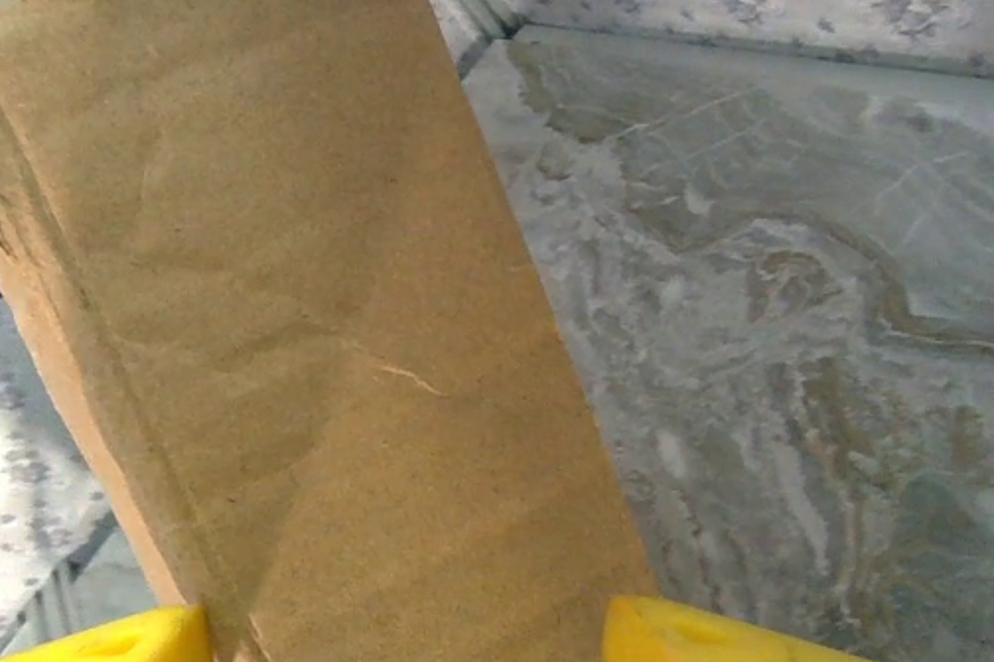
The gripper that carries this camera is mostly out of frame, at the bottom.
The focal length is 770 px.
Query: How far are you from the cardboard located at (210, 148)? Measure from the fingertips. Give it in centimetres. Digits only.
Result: 6.3
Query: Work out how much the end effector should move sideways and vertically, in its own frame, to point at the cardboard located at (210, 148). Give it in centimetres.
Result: 2.3 left, 5.5 up
